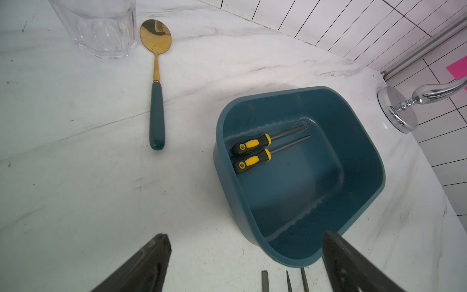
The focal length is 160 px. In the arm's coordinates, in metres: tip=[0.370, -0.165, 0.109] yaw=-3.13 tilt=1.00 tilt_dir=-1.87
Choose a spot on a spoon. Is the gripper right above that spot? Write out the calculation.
Spoon: pixel (156, 38)
Going straight down, the gripper lands at: (202, 237)
Gap right in the picture ≈ -0.091 m
Gap up in the picture ≈ 0.229 m
Picture right, in the arm's axes = (cos(yaw), sin(yaw)) = (cos(-3.13), sin(-3.13)) = (-1.000, -0.012)
Picture up, in the arm's axes = (-sin(yaw), cos(yaw)) = (0.012, -1.000)
Move = gap right * picture right + gap up * picture up = -0.091 * (-1.000, -0.012) + 0.229 * (0.012, -1.000) = (0.094, -0.228) m
New position = tip + move = (0.370, -0.165) + (0.094, -0.228) = (0.464, -0.393) m
Length of the move = sqrt(0.094^2 + (-0.228)^2) = 0.247 m
Lined up (within 0.02 m)? 0.247 >= 0.02, so no
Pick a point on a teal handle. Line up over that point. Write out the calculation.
Teal handle: pixel (156, 114)
Going straight down, the gripper lands at: (202, 237)
Gap right in the picture ≈ -0.069 m
Gap up in the picture ≈ 0.120 m
Picture right, in the arm's axes = (cos(yaw), sin(yaw)) = (cos(-3.13), sin(-3.13)) = (-1.000, -0.012)
Picture up, in the arm's axes = (-sin(yaw), cos(yaw)) = (0.012, -1.000)
Move = gap right * picture right + gap up * picture up = -0.069 * (-1.000, -0.012) + 0.120 * (0.012, -1.000) = (0.070, -0.119) m
New position = tip + move = (0.370, -0.165) + (0.070, -0.119) = (0.440, -0.284) m
Length of the move = sqrt(0.070^2 + (-0.119)^2) = 0.138 m
Already lined up (within 0.02 m)? 0.138 >= 0.02, so no
